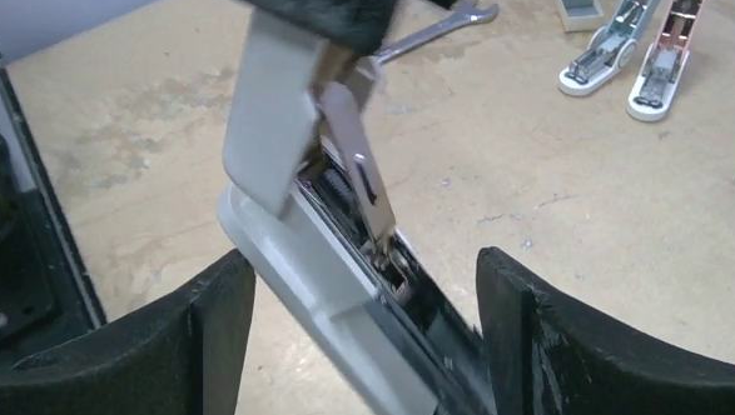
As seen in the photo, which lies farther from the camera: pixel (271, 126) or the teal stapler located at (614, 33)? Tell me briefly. The teal stapler located at (614, 33).
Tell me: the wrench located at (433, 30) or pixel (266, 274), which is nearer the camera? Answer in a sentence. Pixel (266, 274) is the nearer one.
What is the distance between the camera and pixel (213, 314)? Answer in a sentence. Pixel (213, 314) sits about 0.11 m away.
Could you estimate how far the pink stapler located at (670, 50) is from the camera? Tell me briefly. Around 0.39 m.
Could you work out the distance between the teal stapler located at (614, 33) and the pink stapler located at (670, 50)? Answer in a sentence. They're about 0.05 m apart.
